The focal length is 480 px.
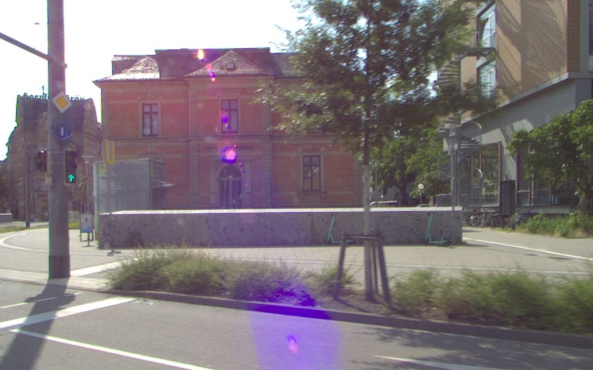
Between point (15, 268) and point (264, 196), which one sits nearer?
point (15, 268)

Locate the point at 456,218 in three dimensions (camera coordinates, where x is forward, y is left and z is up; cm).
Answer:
(1811, -582, -121)

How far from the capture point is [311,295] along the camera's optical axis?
821 cm

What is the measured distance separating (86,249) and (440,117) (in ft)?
48.5

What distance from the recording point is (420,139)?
8.39 m

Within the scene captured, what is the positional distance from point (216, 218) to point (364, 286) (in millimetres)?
10499

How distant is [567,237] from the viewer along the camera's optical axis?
21259 mm

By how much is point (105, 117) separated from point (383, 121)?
33155 mm

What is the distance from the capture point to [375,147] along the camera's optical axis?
28.6 ft

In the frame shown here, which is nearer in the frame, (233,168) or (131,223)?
(131,223)

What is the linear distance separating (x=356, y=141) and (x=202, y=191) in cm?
2799

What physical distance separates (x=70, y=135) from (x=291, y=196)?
83.2 feet

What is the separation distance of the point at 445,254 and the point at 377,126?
8.43 metres

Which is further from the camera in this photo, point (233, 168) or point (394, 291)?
point (233, 168)

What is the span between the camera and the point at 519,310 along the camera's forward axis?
6.41m

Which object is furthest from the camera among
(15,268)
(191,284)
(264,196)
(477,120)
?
(264,196)

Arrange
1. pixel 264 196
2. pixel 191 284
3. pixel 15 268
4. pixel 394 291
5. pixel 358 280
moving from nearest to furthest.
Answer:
pixel 394 291 → pixel 191 284 → pixel 358 280 → pixel 15 268 → pixel 264 196

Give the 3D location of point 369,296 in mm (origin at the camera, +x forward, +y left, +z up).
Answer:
(8044, -1205, -1802)

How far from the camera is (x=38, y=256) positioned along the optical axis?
52.6 ft

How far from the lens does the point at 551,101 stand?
27.8 metres

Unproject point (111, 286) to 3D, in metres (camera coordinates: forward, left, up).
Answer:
(9.93, 3.99, -2.10)

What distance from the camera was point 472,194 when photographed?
122ft

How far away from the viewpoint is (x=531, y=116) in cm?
2971
